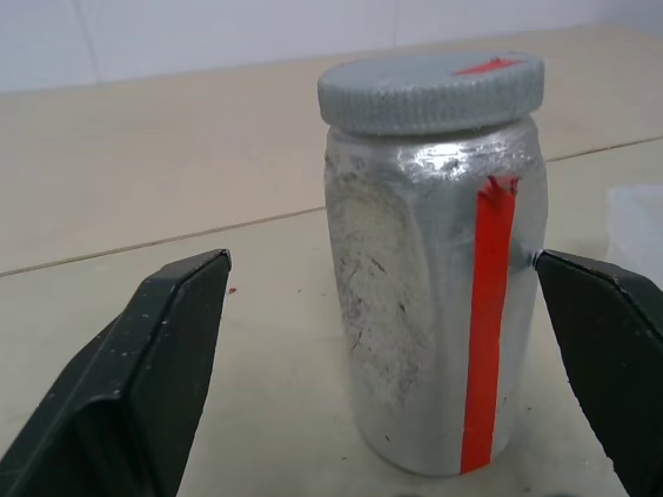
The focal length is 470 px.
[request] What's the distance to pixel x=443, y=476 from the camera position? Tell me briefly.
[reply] The camera sees pixel x=443, y=476 at a depth of 0.138 m.
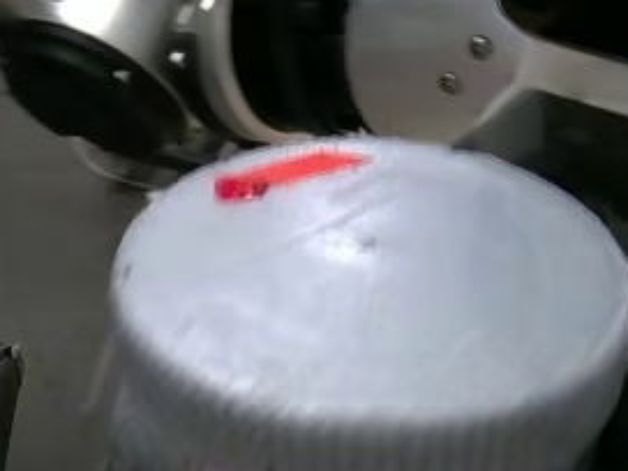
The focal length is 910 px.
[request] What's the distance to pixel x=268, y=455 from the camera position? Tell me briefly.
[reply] The camera sees pixel x=268, y=455 at a depth of 0.074 m.
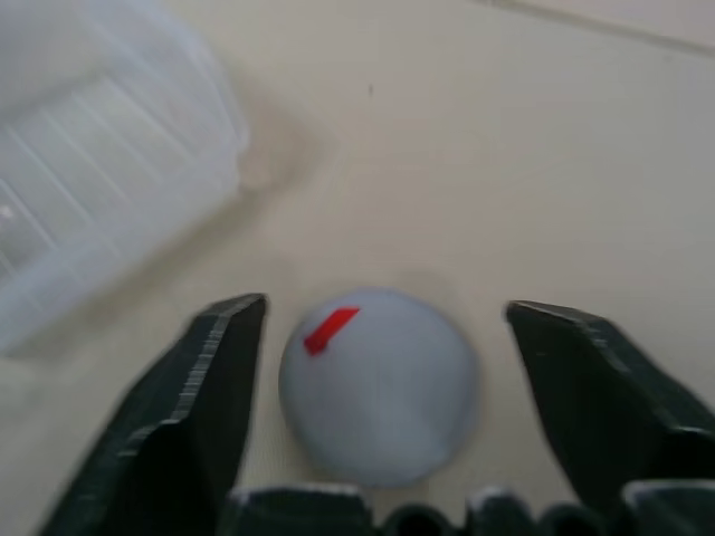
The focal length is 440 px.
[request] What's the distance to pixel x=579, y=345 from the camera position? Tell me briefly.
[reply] The camera sees pixel x=579, y=345 at a depth of 0.074 m.
